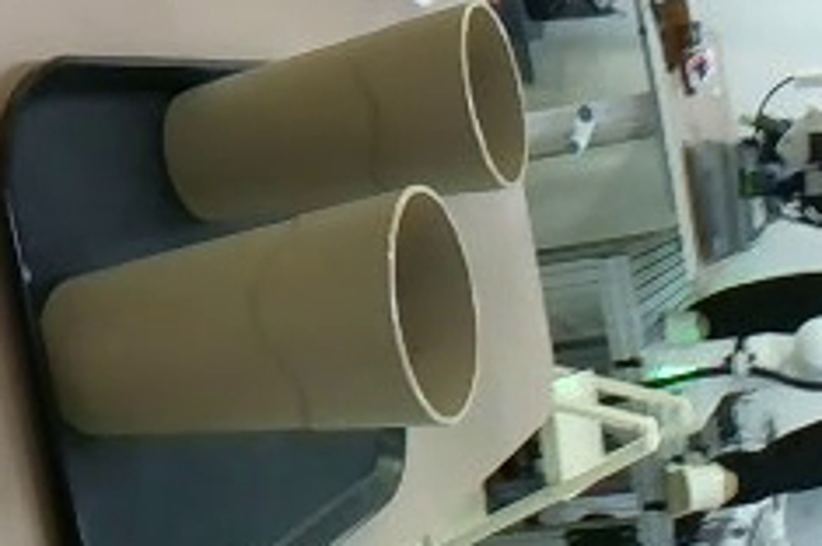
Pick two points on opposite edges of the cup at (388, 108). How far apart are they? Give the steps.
Physical size ≈ 16.5 cm
Endpoints: (166, 138), (520, 91)
Apparent size = √((520 - 166)² + (138 - 91)²) = 357 px
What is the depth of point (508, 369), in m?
1.02
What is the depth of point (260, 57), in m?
0.70
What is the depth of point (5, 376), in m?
0.46
